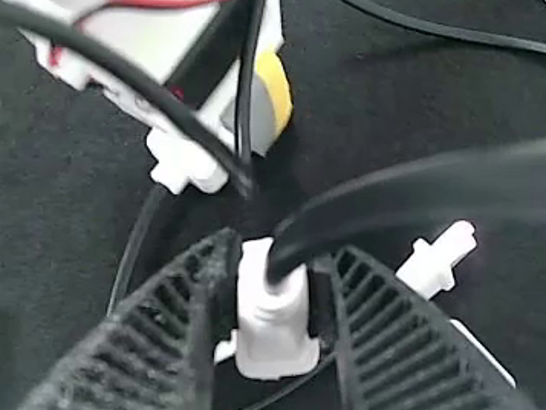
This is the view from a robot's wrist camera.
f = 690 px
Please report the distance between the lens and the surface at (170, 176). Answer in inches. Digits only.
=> 9.1
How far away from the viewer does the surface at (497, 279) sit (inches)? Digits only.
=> 9.4
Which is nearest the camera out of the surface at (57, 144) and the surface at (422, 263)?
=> surface at (422, 263)
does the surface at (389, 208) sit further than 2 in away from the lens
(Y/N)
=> Y
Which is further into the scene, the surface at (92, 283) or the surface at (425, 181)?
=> surface at (92, 283)
